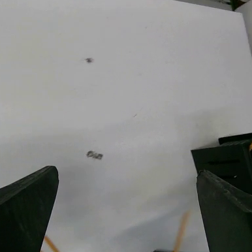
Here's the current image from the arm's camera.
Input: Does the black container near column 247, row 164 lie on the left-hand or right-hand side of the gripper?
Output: right
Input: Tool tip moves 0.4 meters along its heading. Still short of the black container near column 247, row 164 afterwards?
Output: no
